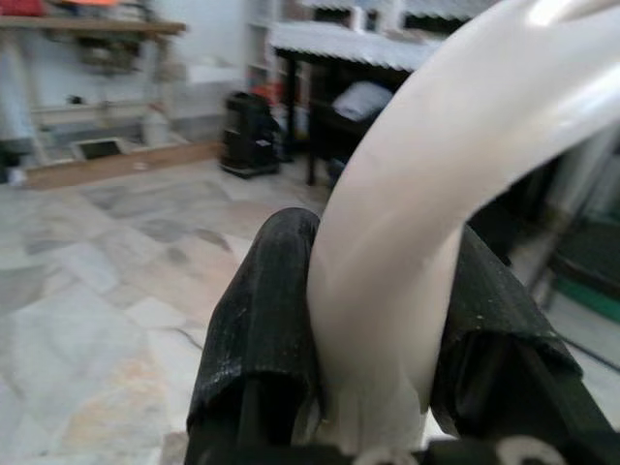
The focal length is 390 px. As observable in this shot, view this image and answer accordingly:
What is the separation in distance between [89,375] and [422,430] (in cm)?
108.7

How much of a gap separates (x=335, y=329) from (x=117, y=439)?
977 mm

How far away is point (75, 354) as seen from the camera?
992mm

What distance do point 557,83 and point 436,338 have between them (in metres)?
0.04

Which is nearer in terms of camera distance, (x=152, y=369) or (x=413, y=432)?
(x=413, y=432)

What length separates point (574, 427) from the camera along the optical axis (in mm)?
61

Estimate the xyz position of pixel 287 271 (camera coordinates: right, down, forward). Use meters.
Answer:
(-0.004, 0.008, 0.065)

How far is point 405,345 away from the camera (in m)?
0.06

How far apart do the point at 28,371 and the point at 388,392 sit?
116.6 cm

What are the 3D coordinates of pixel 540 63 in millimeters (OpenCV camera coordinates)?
(35, -25, 61)

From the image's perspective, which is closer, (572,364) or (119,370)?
(572,364)

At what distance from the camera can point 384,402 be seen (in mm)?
64

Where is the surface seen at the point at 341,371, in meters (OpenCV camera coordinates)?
(0.005, 0.023, 0.062)

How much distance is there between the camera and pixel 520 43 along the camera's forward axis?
0.205ft

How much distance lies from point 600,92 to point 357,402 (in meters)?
0.06

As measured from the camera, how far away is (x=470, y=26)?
71 mm

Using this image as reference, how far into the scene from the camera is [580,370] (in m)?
0.07

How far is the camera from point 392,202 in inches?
2.80

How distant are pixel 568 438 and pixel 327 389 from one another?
1.49 inches

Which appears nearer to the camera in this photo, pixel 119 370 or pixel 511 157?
pixel 511 157

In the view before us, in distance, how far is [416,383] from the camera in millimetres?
63
